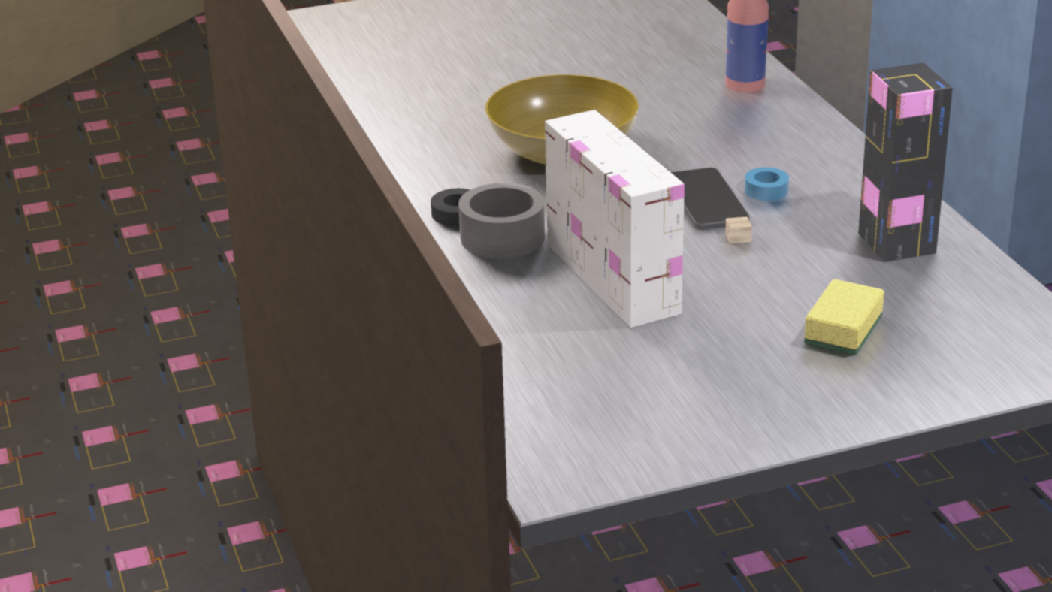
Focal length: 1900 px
**Tell me the distance from the viewpoint to the spot at (770, 40). Roughly is fine. Tell me briefly.**
4.8 m, roughly.

**Could you figure out which of the box @ (904, 161) and the bowl @ (552, 102) is farther away? Tell me briefly.**
The bowl is the farther one.

**Could you work out the distance between the box @ (904, 161) and the bowl @ (552, 102)? Roughly is fine. Tell me briefly.**
approx 0.6 m

**So which is further, the spot at (615, 86) or the spot at (865, 305)? Tell me briefly.**
The spot at (615, 86), I'd say.

**From where this photo was taken, how far away is the phone @ (708, 198)? Roughly is fine. Tell me briefly.**
Close to 2.3 m.

**please estimate depth for the spot at (655, 421)
Roughly is fine. Tell me briefly.**
Somewhere near 1.9 m.

**Which one is closer up, the spot at (748, 23) or the spot at (899, 125)? Tell me briefly.**
The spot at (899, 125) is nearer.

